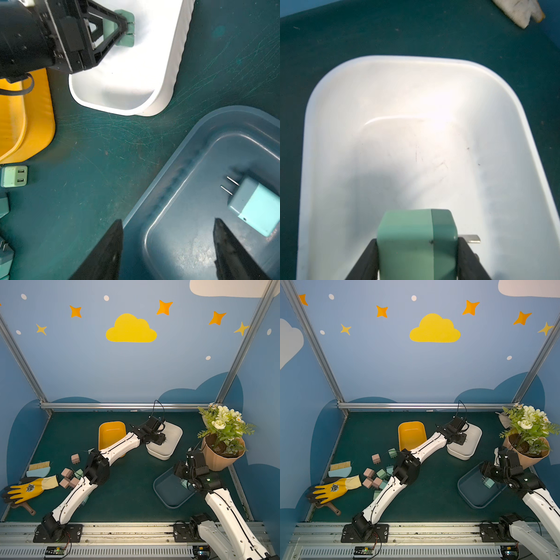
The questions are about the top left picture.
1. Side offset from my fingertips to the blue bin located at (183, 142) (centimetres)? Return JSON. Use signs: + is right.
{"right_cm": 1.6}
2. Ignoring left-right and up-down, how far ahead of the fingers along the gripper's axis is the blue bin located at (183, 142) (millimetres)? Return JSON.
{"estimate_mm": 94}
